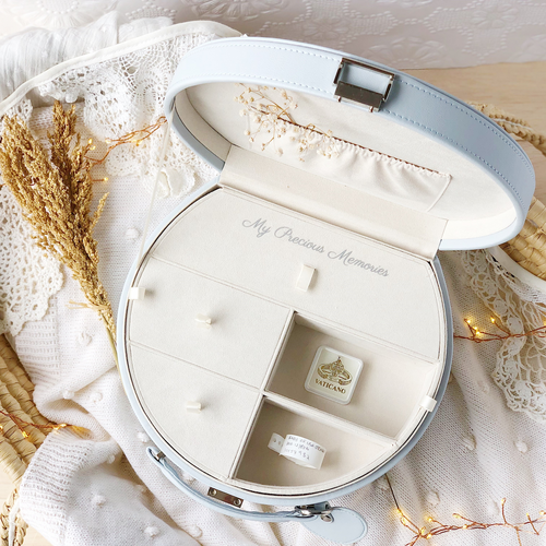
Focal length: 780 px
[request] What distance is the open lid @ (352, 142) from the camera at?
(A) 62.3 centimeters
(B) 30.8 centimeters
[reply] A
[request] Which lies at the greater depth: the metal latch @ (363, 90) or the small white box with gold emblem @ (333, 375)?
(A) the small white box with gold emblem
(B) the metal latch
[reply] A
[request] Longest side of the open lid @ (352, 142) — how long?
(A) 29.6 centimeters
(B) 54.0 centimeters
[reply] A
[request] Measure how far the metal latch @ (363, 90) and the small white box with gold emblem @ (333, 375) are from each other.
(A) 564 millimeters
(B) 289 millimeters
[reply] B
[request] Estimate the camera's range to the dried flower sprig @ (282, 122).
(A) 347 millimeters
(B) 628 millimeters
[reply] B
